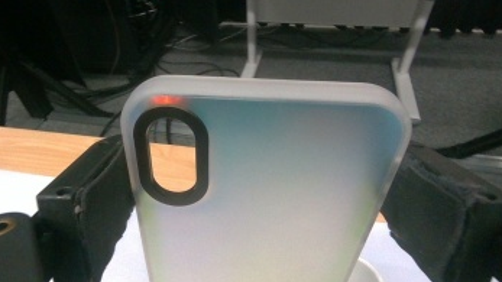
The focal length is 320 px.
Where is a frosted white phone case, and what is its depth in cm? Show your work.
Pixel: (253, 242)
Edges: (133, 192), (385, 192)
Size in the image = 385 − 133 = 252 px
Real size ≈ 6.7 cm
Distance from the camera = focal length × real size / size in the image = 320 × 6.7 / 252 = 8.5 cm
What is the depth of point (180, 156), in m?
0.444
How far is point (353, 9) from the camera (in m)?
1.412
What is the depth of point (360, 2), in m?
1.379
